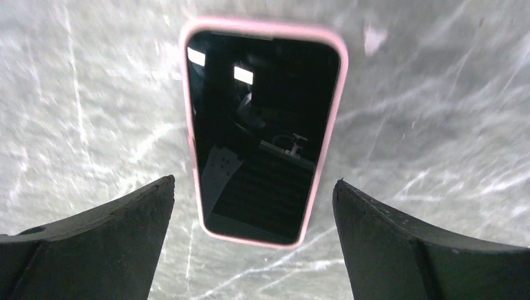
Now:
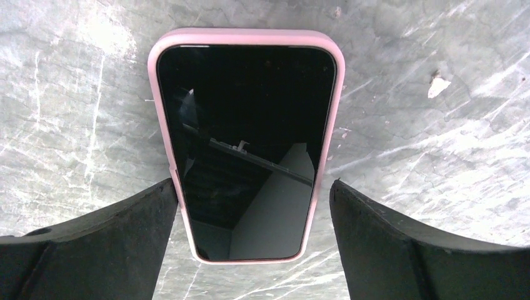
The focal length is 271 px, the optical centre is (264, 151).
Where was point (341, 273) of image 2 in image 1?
[335, 262]
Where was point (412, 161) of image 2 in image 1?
[375, 129]
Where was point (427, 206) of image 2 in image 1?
[412, 185]
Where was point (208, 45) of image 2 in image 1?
moved
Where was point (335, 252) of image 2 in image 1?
[321, 234]
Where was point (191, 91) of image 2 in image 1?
moved
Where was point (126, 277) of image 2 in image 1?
on the gripper
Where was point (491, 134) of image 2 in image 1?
[465, 94]
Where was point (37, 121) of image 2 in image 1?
[40, 95]
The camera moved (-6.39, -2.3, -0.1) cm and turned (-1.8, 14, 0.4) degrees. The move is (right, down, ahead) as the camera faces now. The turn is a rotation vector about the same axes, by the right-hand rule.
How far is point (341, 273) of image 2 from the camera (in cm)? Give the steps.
Match in image 1: (335, 262)
Lens distortion: small
Corrected for the turn = (335, 262) rotated by (1.8, -14, -0.4) degrees = (267, 248)
Parallax in x = 267 - 341 = -74 px
Pixels from centre = 267 - 264 = 3 px
Depth = (focal length · move right - pixels from centre · move ahead) / parallax = (271 · (-6.39) - 3 · (-0.1)) / (-74) = (-1731.69 - (-0.3)) / (-74) = -1731.39 / (-74) = 23.4 cm
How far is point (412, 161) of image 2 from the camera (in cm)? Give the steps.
Match in image 1: (375, 129)
Lens distortion: small
Corrected for the turn = (375, 129) rotated by (1.8, -14, -0.4) degrees = (303, 122)
Parallax in x = 303 - 412 = -109 px
Pixels from centre = 303 - 264 = 39 px
Depth = (focal length · move right - pixels from centre · move ahead) / parallax = (271 · (-6.39) - 39 · (-0.1)) / (-109) = (-1731.69 - (-3.9)) / (-109) = -1727.79 / (-109) = 15.9 cm
